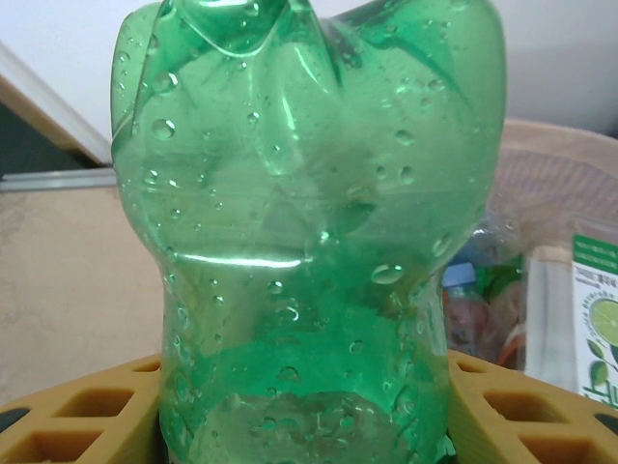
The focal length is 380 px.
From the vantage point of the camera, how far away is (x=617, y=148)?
21.9 cm

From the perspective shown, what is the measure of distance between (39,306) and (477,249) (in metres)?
0.69

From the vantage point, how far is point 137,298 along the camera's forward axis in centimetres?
60.0

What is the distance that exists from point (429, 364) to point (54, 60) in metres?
0.74

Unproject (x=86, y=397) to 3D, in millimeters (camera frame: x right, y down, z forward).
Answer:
(-42, 32, 71)

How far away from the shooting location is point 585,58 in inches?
19.40

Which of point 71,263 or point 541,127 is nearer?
point 541,127

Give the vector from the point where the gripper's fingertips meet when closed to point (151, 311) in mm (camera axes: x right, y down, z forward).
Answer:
(-241, 92, 490)

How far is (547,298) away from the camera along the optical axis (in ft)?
0.64

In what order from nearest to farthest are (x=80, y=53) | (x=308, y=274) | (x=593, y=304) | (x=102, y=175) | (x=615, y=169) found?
(x=308, y=274) → (x=593, y=304) → (x=615, y=169) → (x=80, y=53) → (x=102, y=175)

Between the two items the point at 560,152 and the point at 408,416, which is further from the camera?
the point at 560,152

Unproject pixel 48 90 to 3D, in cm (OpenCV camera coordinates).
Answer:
(-45.3, -24.4, 66.2)

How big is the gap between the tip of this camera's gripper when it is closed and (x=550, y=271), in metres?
0.17

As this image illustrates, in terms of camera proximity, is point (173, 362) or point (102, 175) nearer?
point (173, 362)

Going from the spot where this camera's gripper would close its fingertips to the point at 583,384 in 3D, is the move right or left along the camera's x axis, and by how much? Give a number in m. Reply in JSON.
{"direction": "right", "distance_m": 0.121}

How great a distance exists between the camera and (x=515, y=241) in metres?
0.27

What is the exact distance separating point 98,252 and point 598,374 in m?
0.70

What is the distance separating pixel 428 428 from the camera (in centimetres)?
6.1

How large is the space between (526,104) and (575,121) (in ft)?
0.30

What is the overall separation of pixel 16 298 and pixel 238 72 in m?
0.79

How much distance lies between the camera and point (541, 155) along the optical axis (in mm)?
249

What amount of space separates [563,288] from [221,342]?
0.638 feet

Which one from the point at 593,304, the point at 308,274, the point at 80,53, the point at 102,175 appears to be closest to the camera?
the point at 308,274

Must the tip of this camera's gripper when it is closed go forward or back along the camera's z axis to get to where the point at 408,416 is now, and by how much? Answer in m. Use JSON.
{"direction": "back", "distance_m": 0.036}

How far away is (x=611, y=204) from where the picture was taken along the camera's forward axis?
233 millimetres

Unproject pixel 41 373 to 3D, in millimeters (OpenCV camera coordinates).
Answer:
(-409, 221, 580)

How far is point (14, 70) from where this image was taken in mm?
624
